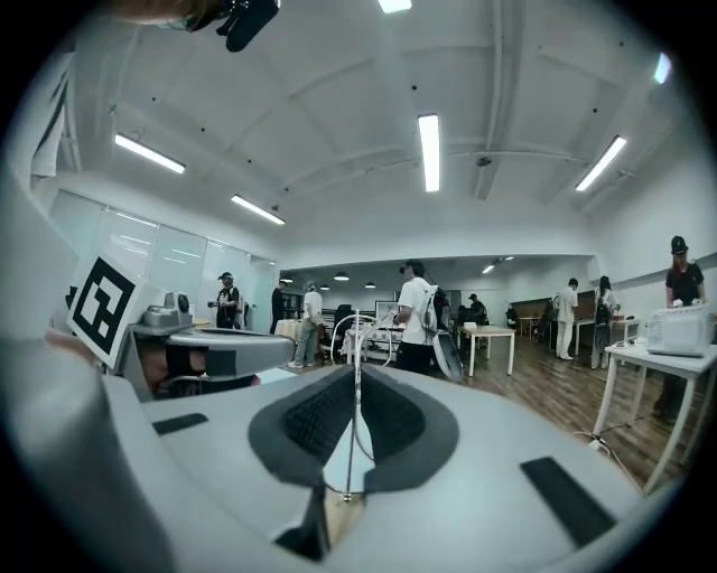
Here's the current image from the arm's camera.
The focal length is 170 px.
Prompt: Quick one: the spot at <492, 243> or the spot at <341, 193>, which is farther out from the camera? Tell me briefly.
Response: The spot at <341, 193> sits farther back.

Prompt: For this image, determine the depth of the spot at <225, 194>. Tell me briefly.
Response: That's 10.2ft.

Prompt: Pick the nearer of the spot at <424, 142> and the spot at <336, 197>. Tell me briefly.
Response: The spot at <424, 142>, by the look of it.

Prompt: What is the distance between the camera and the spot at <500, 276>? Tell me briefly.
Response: 15.0ft.

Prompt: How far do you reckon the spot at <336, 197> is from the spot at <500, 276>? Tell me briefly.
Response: Straight line: 18.1ft.

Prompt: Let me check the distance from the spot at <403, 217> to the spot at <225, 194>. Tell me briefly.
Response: Looks like 13.8ft.

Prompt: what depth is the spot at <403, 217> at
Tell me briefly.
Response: 11.6ft or so.

